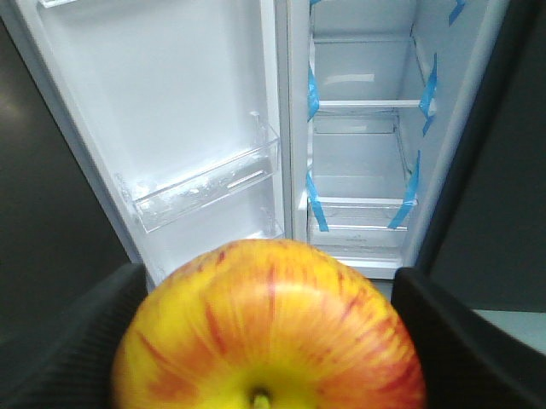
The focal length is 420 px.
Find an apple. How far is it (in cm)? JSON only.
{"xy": [268, 328], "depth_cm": 8.5}
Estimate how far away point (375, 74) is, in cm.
130.3
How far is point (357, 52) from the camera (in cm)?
125.4
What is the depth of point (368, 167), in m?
1.465
